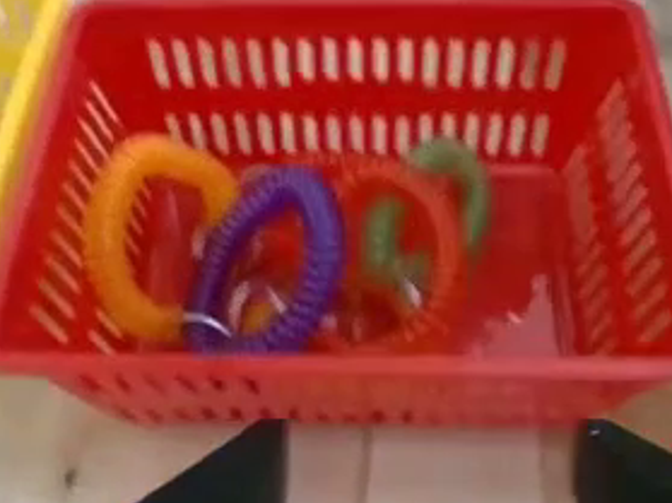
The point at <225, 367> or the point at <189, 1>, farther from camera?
point at <189, 1>
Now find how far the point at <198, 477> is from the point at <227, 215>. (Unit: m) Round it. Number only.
0.13
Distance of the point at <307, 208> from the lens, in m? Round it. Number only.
0.19
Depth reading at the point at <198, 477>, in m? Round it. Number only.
0.08
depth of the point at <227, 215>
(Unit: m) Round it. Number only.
0.21
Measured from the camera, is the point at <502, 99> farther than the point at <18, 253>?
Yes
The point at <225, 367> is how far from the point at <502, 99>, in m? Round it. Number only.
0.12
